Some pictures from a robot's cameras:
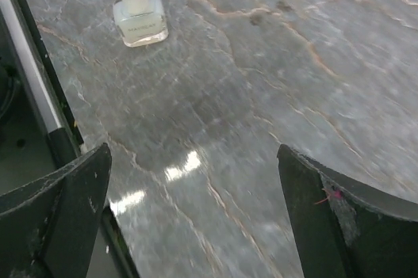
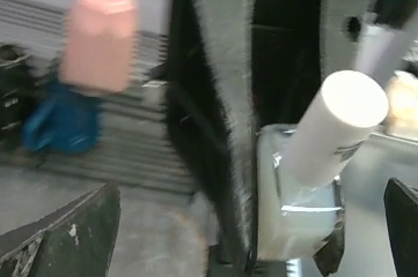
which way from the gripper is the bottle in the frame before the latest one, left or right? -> left
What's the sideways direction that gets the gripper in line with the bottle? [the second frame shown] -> right
